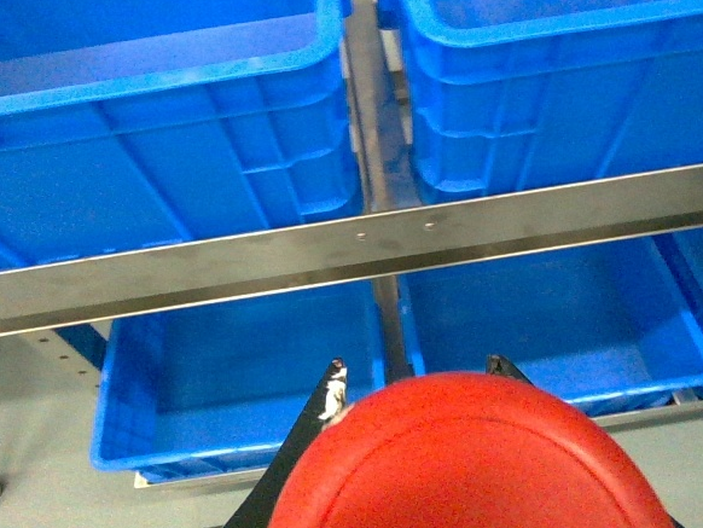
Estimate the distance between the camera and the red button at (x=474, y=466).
~0.072 meters
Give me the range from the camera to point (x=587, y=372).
~0.813 meters
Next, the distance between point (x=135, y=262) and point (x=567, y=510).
~0.389 meters
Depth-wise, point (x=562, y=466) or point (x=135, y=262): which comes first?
Point (x=562, y=466)
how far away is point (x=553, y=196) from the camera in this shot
~0.380 meters
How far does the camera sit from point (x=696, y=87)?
~0.306 meters
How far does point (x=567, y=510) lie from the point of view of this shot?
~0.066 meters
